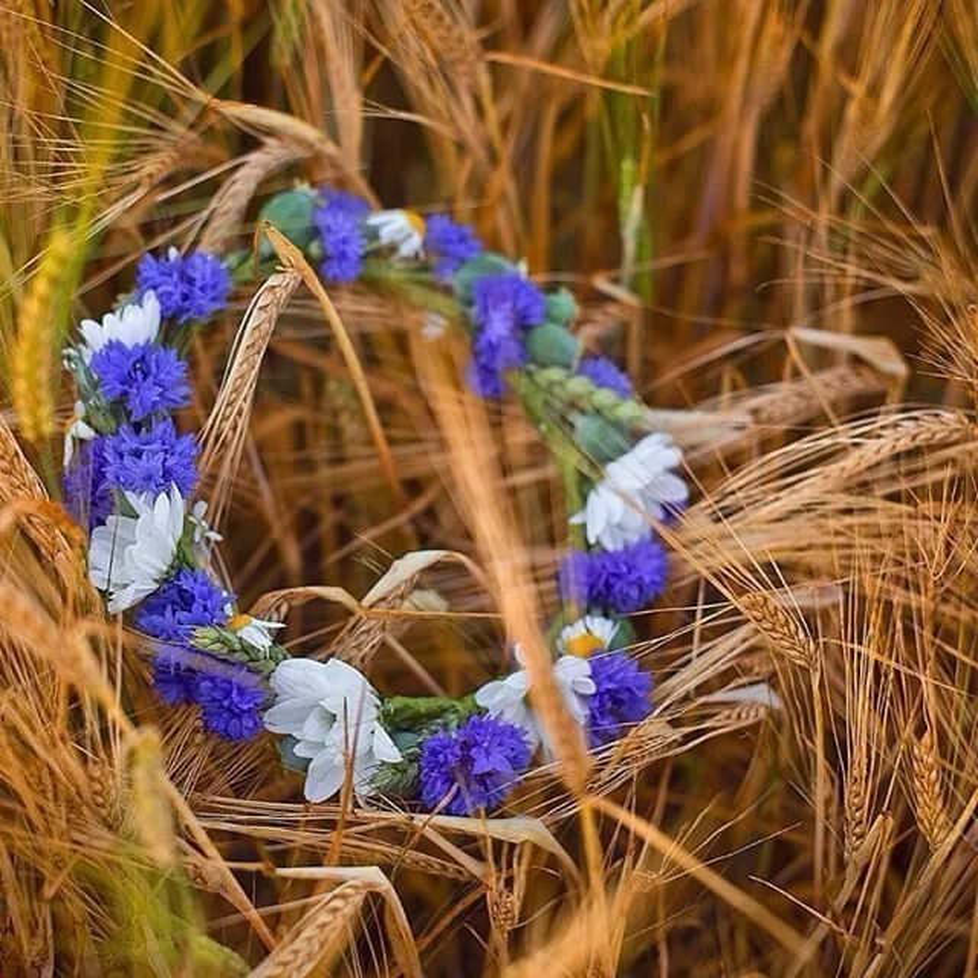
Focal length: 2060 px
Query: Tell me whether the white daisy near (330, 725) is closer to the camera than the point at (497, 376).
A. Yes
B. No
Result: A.
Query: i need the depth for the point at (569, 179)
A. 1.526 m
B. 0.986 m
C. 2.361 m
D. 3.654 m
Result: B.
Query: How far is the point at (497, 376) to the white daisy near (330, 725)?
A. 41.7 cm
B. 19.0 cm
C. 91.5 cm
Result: B.
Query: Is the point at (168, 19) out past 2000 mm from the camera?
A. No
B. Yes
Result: A.
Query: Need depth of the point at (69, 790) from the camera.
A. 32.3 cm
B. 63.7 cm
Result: B.
